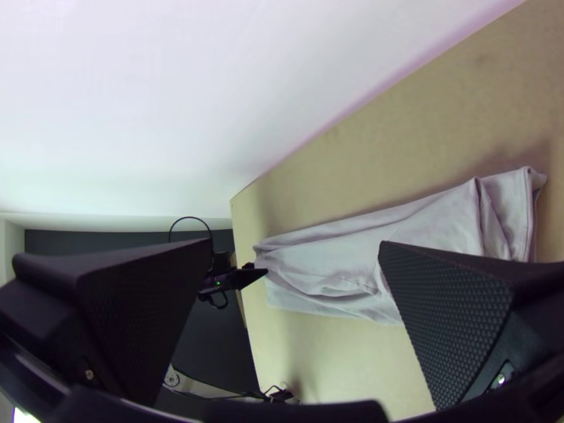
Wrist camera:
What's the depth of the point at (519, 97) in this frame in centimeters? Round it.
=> ~19 centimetres
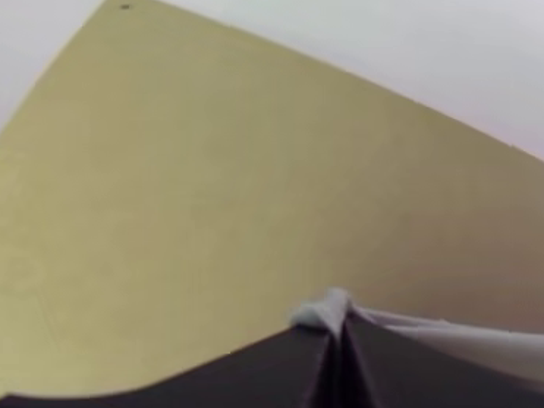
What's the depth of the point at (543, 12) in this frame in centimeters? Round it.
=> ~39 centimetres
